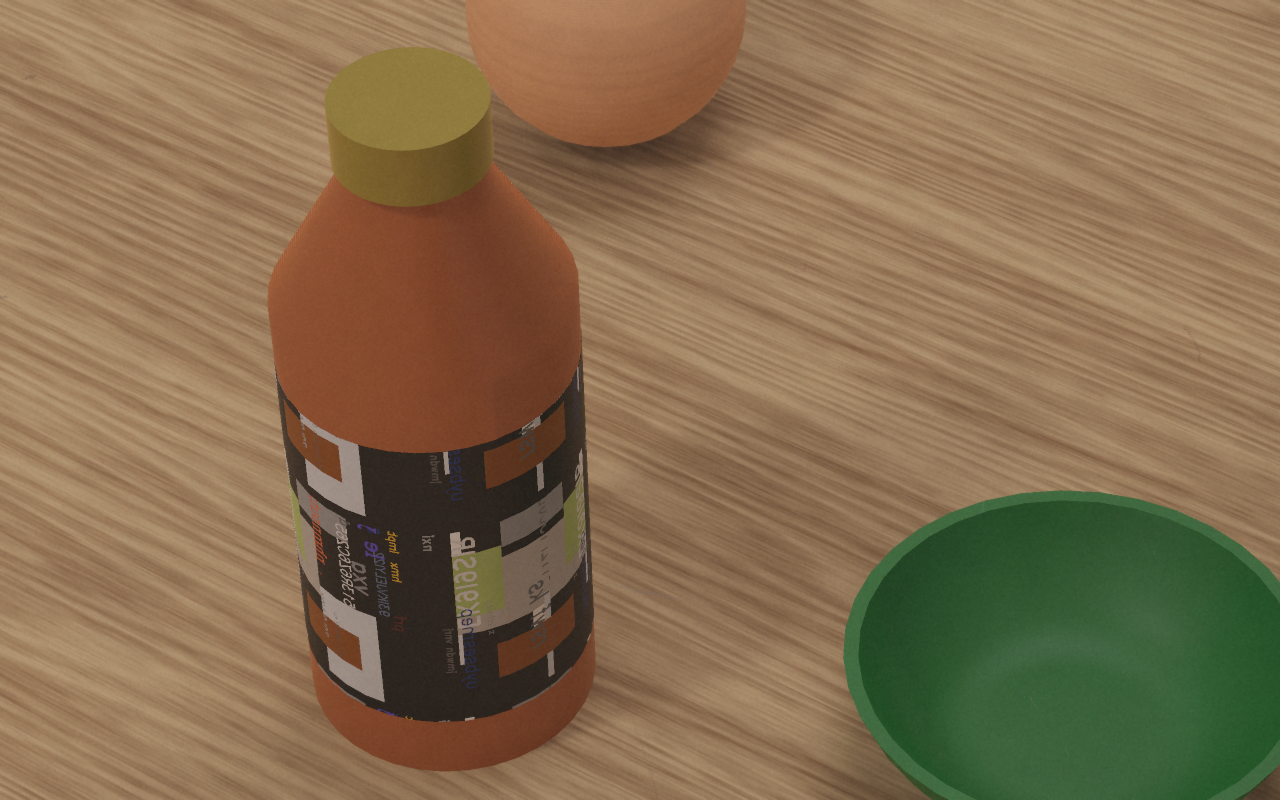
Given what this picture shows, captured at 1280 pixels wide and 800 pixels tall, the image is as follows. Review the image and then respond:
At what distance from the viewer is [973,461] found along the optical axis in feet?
2.67

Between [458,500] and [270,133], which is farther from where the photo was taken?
[270,133]

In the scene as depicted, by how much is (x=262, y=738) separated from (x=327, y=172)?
181 mm

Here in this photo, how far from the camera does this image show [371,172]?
66.3 cm

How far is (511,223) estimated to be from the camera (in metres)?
0.68

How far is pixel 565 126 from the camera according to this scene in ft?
2.85

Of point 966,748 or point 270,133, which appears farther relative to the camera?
point 270,133

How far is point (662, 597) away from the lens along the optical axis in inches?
30.88

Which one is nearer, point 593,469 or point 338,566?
point 338,566

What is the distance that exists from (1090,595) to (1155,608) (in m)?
0.01

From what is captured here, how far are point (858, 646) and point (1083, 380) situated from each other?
12.2 centimetres

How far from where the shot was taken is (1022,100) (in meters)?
0.90

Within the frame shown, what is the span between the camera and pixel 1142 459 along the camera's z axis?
0.81 metres

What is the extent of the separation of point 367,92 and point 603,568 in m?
0.16

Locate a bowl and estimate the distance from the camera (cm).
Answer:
(1070, 654), 76.4 cm

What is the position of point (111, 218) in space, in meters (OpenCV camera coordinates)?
(-0.125, -0.043, 0.879)

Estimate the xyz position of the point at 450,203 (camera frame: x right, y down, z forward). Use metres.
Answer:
(-0.034, -0.036, 0.672)

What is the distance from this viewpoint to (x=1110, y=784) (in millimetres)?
738
